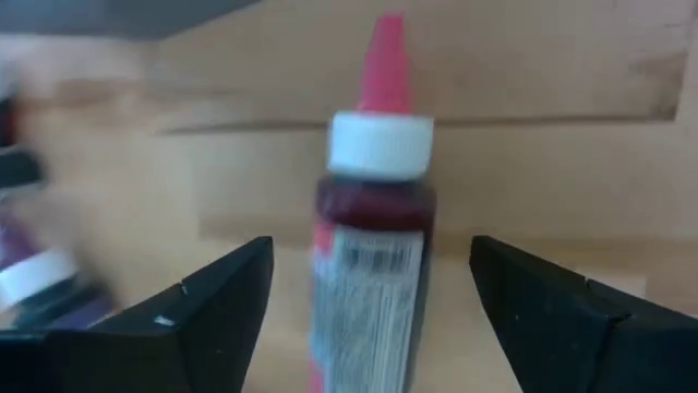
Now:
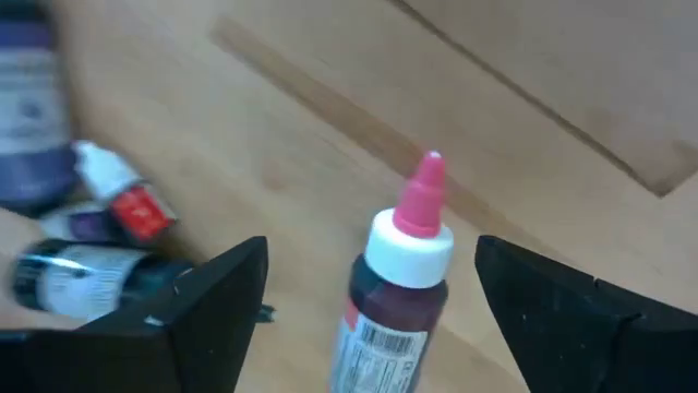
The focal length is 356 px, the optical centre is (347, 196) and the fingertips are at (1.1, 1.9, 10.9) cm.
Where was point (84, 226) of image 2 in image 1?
out of view
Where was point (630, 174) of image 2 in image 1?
[616, 120]
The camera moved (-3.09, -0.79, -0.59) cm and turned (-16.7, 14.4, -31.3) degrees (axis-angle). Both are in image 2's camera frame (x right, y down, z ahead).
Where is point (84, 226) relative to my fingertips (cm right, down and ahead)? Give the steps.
In image 1: out of view, so can't triangulate
Depth by eye ≈ 15.8 cm
Right of the camera = (x − centre x) × depth / focal length = (84 − 347) × 15.8 / 356 = -11.7 cm
Down from the camera = (y − centre y) × depth / focal length = (226 − 196) × 15.8 / 356 = 1.3 cm
From the fingertips = (right, down, depth) − fingertips = (-11.7, 1.3, 15.8) − (1.1, 1.9, 10.9) = (-12.8, -0.6, 4.9) cm
Between the fingers? no
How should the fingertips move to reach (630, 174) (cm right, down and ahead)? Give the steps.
In image 1: (616, 120)
Lens distortion: small
Without the rotation = (616, 120) rotated by (16.7, -14.4, 31.3) degrees = (533, 147)
Parallax in x = 533 − 630 = -97 px
Pixels from centre = 533 − 347 = 186 px
Depth = (focal length × move right − pixels from centre × move ahead) / parallax = (356 × (-3.09) − 186 × (-0.59)) / (-97) = (-1100.04 − (-109.74)) / (-97) = -990.3 / (-97) = 10.2 cm
Right of the camera = (x − centre x) × depth / focal length = (630 − 347) × 10.2 / 356 = 8.1 cm
Down from the camera = (y − centre y) × depth / focal length = (174 − 196) × 10.2 / 356 = -0.6 cm
From the fingertips = (right, down, depth) − fingertips = (8.1, -0.6, 10.2) − (1.1, 1.9, 10.9) = (7.0, -2.5, -0.7) cm
Between the fingers? no
